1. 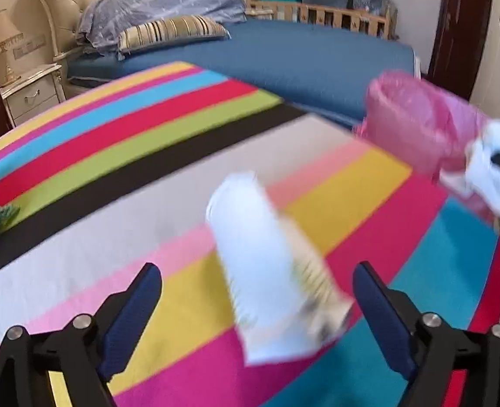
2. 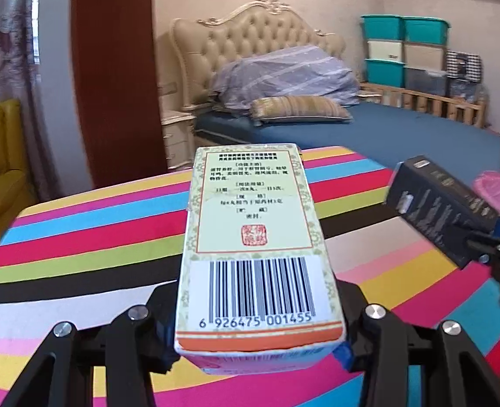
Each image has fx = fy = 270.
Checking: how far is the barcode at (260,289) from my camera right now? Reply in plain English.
About 8.0 centimetres.
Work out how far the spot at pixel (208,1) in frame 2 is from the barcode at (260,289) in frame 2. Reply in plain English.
Approximately 240.8 centimetres.
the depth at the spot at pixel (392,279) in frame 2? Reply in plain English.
The depth is 26.0 centimetres.
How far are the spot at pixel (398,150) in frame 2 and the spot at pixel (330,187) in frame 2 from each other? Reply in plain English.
I'd say 77.2 centimetres.
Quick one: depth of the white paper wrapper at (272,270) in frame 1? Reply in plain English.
Around 10.8 centimetres.
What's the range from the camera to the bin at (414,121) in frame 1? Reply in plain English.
Around 22.8 centimetres.
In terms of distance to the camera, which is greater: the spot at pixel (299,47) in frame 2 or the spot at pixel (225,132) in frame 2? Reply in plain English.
Farther: the spot at pixel (299,47) in frame 2
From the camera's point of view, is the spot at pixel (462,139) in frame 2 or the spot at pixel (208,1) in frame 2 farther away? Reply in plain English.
It's the spot at pixel (208,1) in frame 2.
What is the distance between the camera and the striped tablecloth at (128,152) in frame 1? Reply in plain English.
23.8 centimetres or so.
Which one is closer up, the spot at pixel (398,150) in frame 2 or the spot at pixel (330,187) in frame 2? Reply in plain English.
The spot at pixel (330,187) in frame 2 is closer to the camera.
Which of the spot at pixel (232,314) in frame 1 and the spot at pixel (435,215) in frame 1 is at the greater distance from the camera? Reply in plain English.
That would be the spot at pixel (435,215) in frame 1.
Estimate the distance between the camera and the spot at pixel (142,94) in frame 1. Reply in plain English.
Roughly 34.2 centimetres from the viewpoint.
